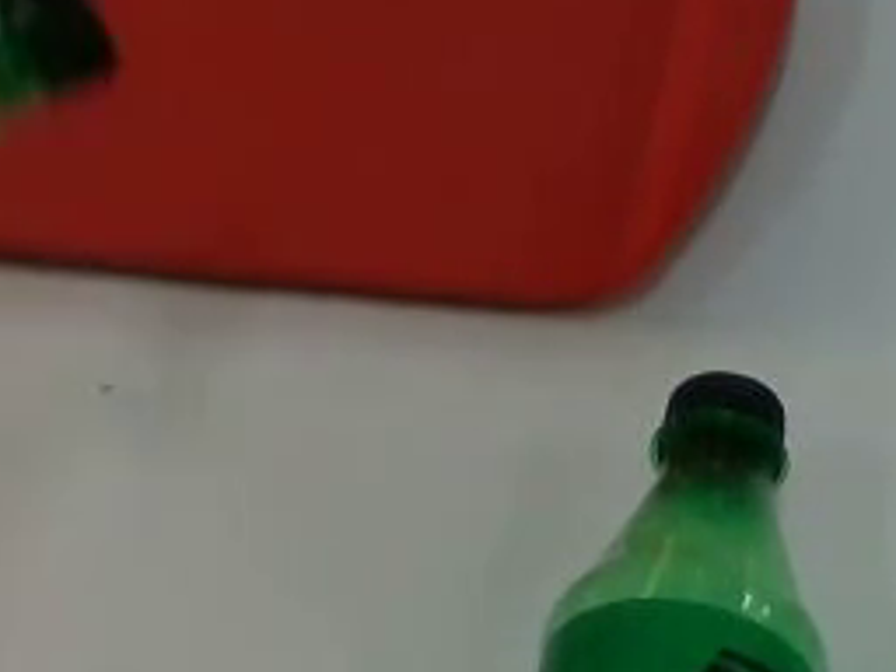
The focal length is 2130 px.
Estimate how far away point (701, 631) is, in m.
0.423
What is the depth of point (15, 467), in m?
0.536
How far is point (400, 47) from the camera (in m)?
0.642
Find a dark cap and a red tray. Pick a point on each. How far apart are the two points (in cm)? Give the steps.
Dark cap: pixel (733, 414), depth ≈ 48.4 cm
Red tray: pixel (453, 12), depth ≈ 65.2 cm
Difference in the image plane ≈ 16.1 cm
Depth difference = 65.2 - 48.4 = 16.8 cm
Straight-line distance = √(difference in the image plane² + depth difference²) = √(16.1² + 16.8²) = 23.3 cm
